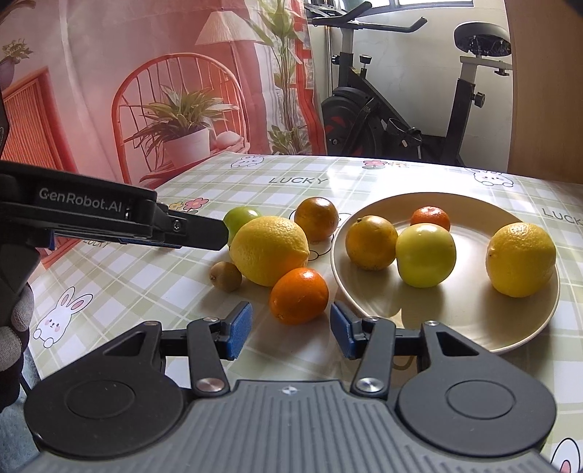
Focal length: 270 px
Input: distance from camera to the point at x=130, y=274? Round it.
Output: 27cm
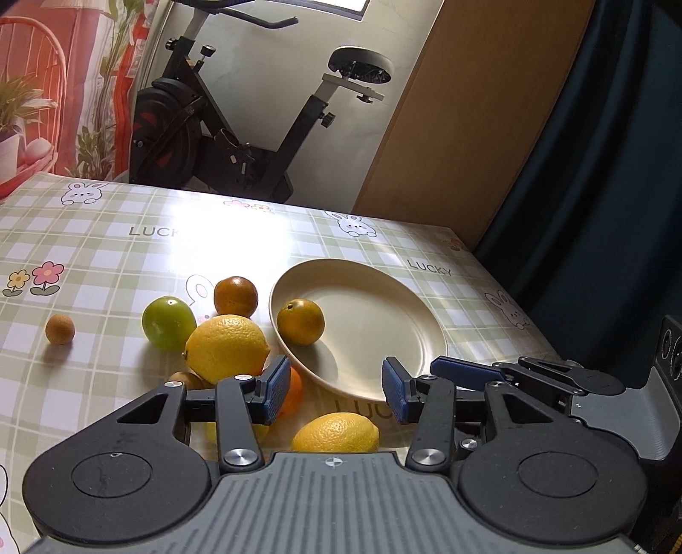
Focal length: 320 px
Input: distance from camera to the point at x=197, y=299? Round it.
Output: 30cm
